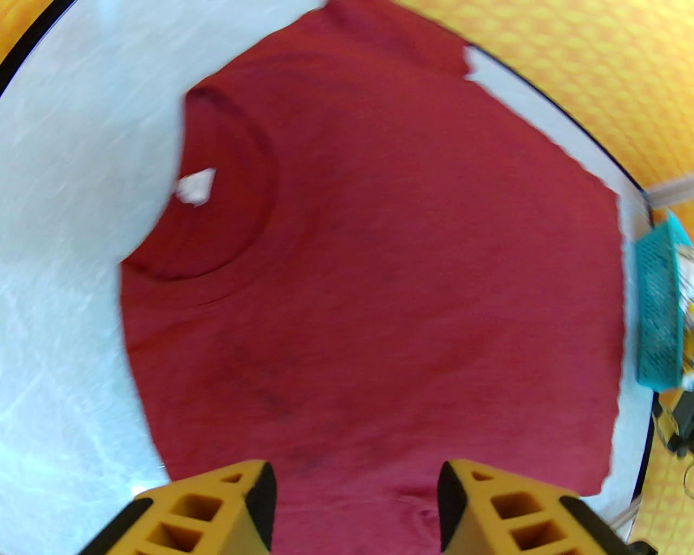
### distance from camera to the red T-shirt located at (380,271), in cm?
28.6

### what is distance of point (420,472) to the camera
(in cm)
26.8

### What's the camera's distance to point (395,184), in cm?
30.7

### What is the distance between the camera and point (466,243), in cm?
32.9

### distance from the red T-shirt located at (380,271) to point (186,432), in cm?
19.0

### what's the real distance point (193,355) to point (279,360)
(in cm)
6.0

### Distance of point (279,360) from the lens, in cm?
24.6

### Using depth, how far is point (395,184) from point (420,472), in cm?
24.7

